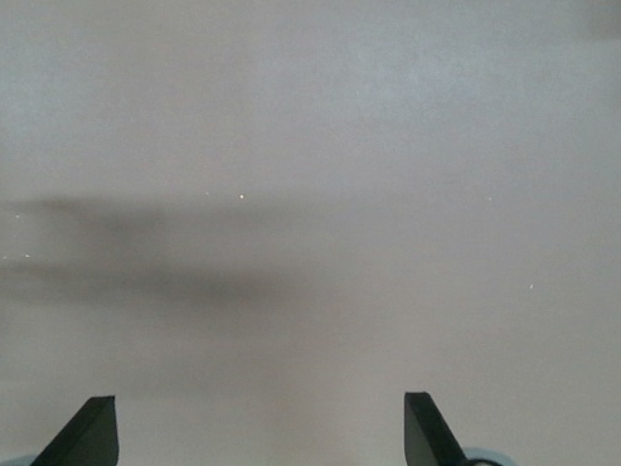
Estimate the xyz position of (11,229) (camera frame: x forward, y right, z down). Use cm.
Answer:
(65.5, -41.2, -0.4)

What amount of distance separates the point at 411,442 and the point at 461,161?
516mm

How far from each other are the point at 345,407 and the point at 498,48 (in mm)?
507

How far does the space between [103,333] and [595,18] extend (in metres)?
0.745

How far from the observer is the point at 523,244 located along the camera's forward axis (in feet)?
2.059

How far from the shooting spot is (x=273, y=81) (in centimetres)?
59.9

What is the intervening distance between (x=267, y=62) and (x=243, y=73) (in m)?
0.033

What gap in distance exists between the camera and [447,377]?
67.1 centimetres

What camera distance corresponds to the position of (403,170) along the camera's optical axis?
61.5cm

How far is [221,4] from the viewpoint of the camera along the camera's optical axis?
582 millimetres

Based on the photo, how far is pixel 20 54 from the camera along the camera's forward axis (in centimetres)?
60.3

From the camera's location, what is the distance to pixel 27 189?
64.1 cm

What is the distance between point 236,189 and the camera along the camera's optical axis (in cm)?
62.9

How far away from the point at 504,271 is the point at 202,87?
17.76 inches

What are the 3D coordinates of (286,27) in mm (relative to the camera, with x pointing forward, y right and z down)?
(585, -29, -250)

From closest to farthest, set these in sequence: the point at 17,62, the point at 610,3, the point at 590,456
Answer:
the point at 610,3
the point at 17,62
the point at 590,456

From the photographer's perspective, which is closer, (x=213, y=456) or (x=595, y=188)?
(x=595, y=188)

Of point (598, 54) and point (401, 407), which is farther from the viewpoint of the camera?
point (401, 407)

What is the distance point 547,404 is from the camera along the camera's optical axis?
2.209 feet

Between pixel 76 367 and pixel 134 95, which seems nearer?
pixel 134 95

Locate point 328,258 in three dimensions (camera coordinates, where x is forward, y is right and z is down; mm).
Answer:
(643, 23, 34)

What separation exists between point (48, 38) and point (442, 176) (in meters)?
0.528

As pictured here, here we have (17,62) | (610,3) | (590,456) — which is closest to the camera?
(610,3)
